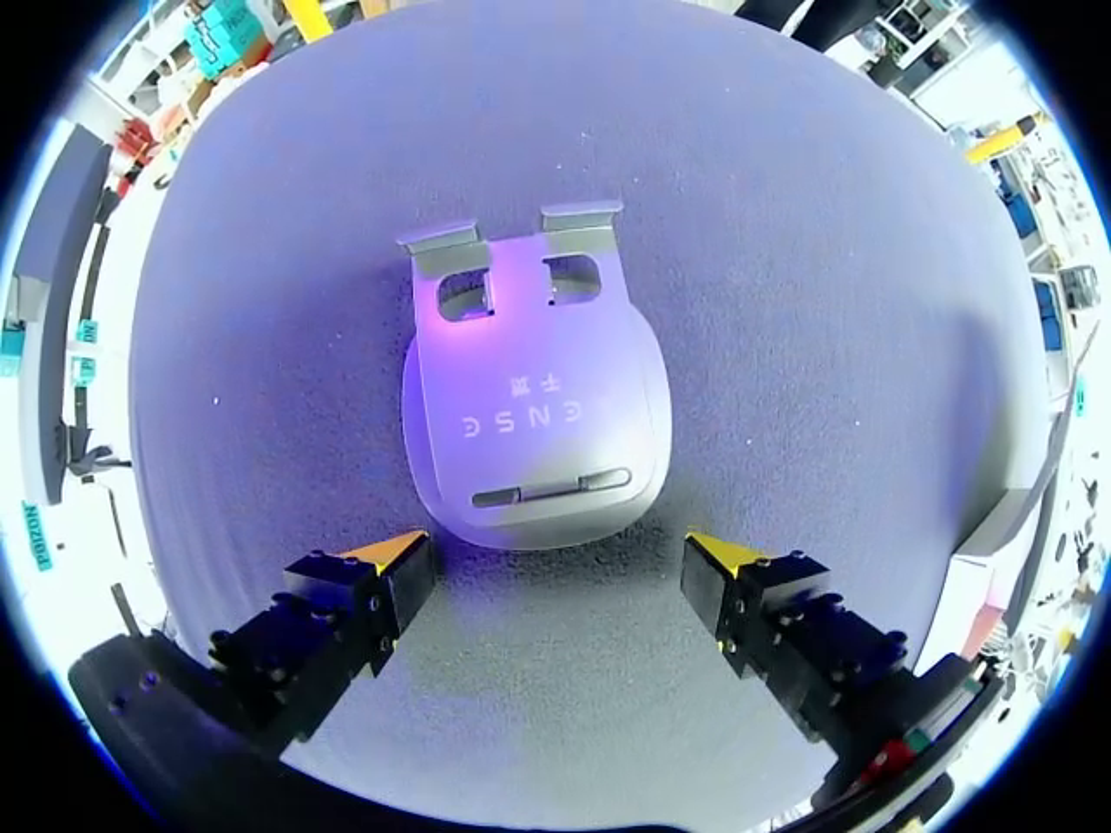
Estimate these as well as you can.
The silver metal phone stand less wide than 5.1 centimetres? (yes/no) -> No
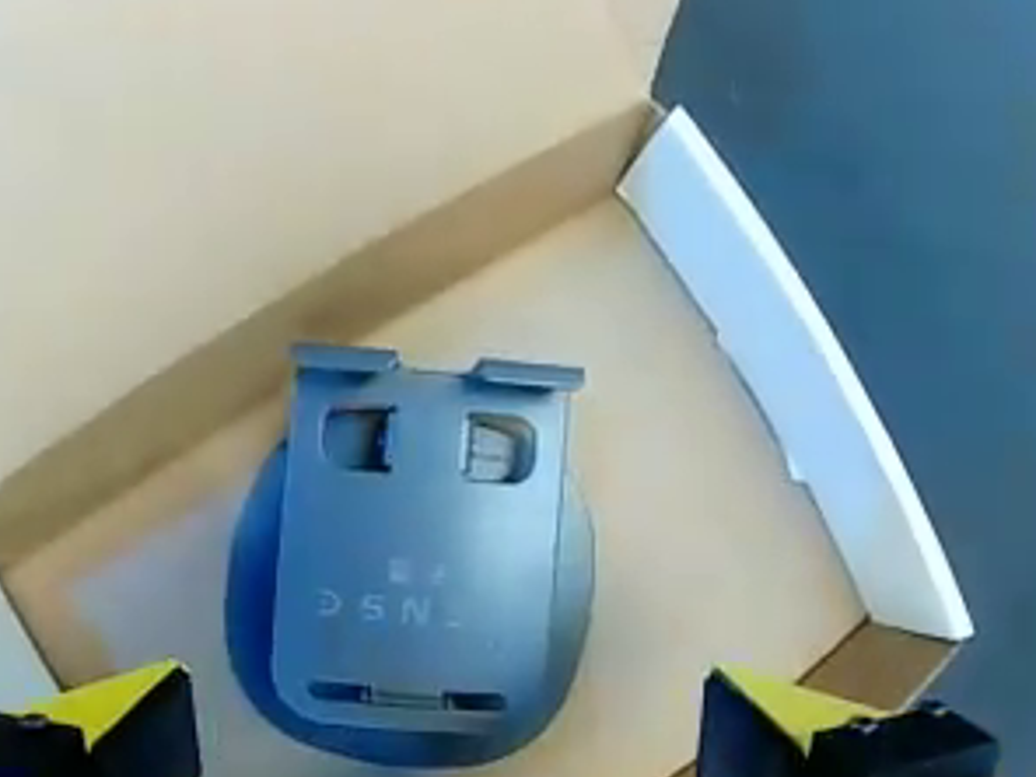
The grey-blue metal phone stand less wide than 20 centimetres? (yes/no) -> Yes
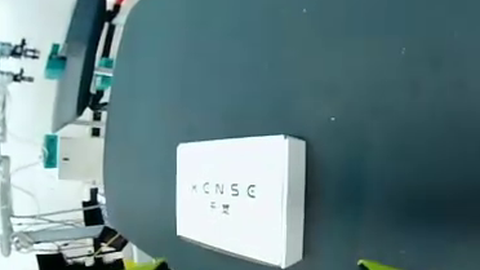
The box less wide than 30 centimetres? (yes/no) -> Yes
